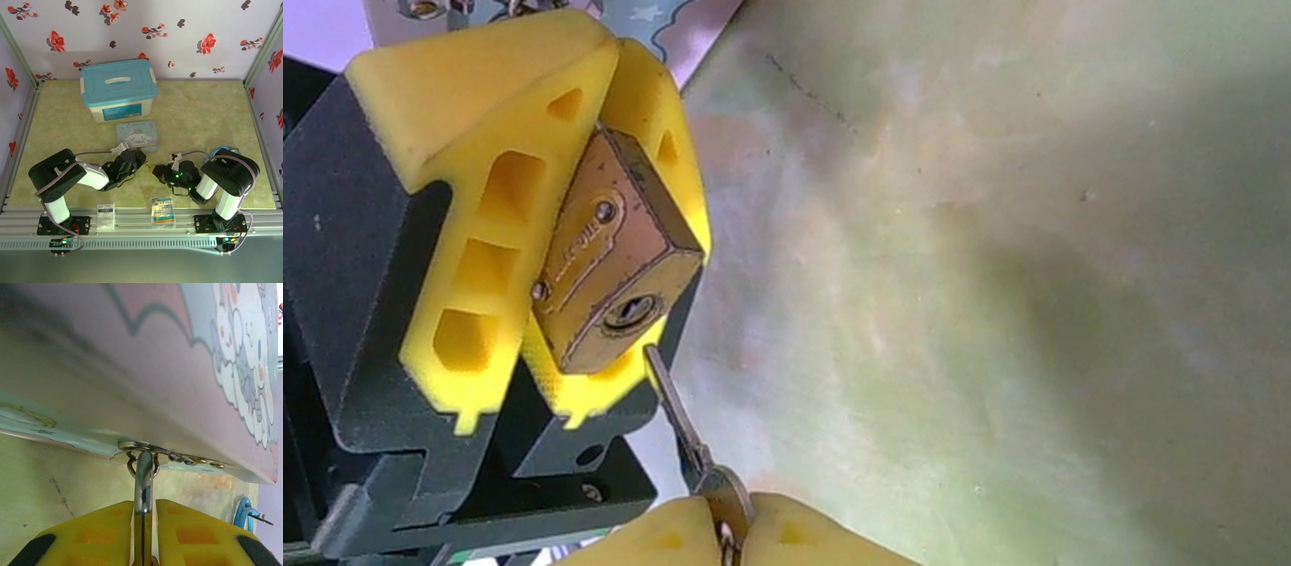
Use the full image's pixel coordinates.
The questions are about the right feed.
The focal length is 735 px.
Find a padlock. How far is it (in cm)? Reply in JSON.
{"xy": [611, 260], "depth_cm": 10.6}
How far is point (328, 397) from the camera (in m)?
0.100
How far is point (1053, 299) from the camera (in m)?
0.085
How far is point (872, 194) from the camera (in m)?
0.119
